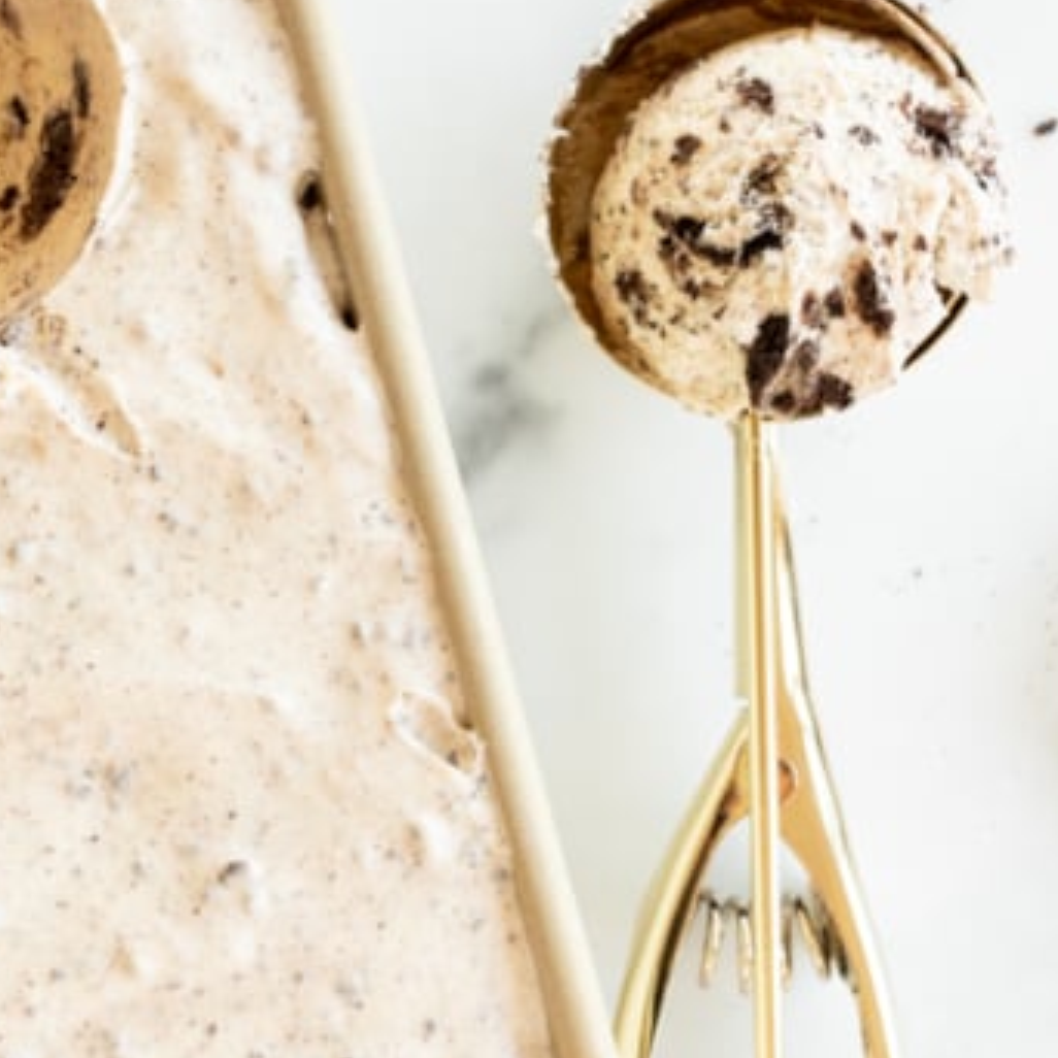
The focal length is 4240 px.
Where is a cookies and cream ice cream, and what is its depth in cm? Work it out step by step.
Location: (793, 221)
Edge pixels: (610, 332), (982, 106)
Span in the image = √((982 − 610)² + (332 − 106)²) = 435 px
Real span ≈ 5.4 cm
Distance = focal length × real span / span in the image = 4240 × 5.4 / 435 = 52.6 cm
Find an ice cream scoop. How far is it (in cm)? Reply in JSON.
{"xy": [756, 313], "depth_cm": 52.5}
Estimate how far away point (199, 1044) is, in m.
0.498
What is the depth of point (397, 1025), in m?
0.499
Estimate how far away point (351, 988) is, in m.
0.498
